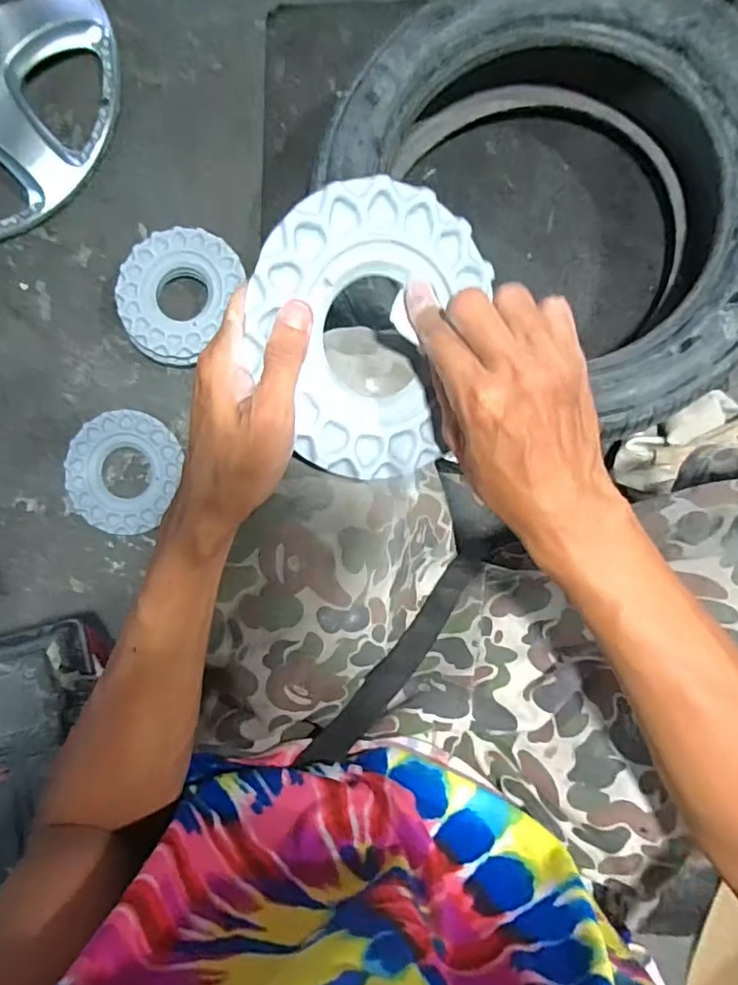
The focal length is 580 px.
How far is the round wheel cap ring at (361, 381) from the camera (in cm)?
34.9
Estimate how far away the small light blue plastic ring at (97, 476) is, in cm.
80.3
